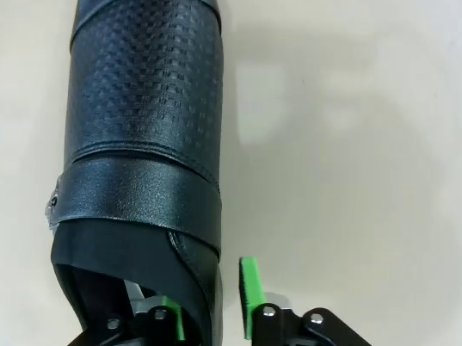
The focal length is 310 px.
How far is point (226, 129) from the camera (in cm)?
17.6
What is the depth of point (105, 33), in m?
0.12
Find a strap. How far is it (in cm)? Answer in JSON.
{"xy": [142, 191], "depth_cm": 9.5}
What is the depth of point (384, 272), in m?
0.19
